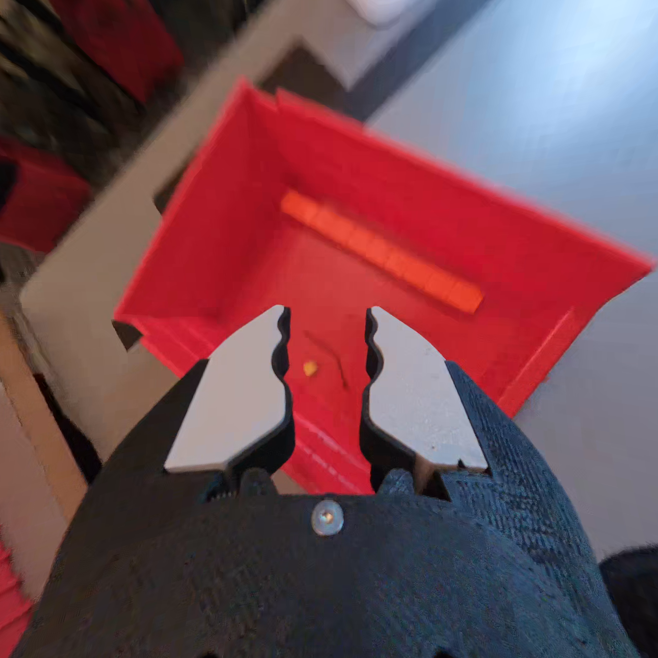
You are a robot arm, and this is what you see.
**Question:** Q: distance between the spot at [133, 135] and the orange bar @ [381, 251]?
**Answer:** They're about 66.1in apart.

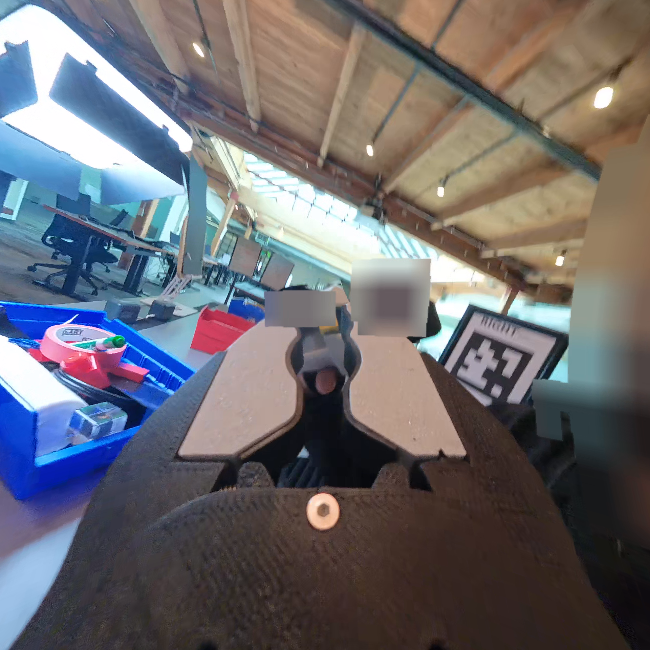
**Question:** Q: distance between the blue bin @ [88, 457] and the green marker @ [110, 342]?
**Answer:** They're about 6.1in apart.

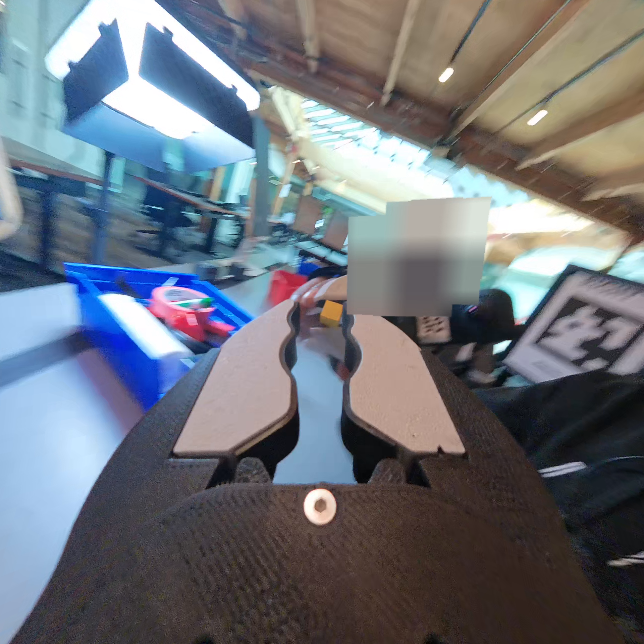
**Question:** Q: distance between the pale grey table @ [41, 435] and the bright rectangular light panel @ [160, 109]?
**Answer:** They're about 20.9in apart.

